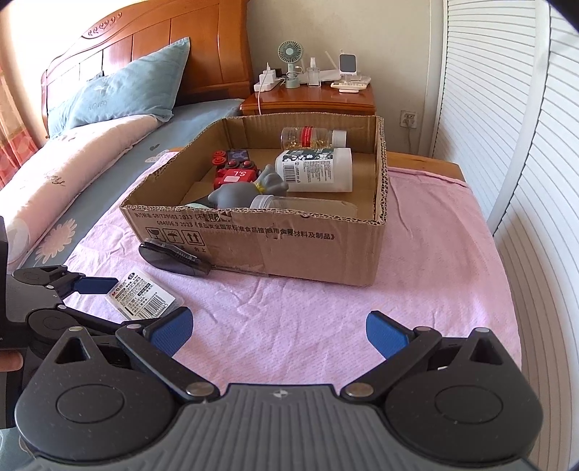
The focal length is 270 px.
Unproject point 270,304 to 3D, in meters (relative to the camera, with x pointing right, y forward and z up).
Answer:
(-0.009, 0.234, -0.049)

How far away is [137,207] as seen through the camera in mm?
233

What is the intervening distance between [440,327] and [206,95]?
3.953ft

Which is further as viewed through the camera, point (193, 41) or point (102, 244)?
point (193, 41)

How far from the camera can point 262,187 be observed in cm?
26.3

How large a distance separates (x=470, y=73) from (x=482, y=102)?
0.492 ft

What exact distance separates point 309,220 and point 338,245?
0.100 ft

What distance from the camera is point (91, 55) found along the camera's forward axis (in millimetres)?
974

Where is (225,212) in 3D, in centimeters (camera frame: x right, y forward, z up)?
(-4.2, 20.5, 2.8)

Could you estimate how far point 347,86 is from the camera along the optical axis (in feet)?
2.82

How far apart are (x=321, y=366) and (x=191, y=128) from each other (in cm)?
86.8

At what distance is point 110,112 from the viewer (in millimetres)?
868

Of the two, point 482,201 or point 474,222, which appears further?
point 482,201

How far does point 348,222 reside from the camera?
0.18m

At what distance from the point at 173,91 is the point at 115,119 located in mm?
263

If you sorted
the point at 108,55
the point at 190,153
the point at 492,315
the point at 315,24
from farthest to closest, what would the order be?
the point at 108,55
the point at 315,24
the point at 190,153
the point at 492,315

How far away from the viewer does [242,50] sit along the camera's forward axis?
875mm

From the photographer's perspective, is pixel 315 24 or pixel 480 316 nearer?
pixel 480 316

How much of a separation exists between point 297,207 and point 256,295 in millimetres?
86

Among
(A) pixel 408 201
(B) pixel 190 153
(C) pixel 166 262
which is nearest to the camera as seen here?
(C) pixel 166 262

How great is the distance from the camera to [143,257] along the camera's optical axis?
0.881ft

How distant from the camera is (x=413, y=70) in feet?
2.99

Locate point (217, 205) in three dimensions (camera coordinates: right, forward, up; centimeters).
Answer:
(-6.4, 26.6, 4.4)
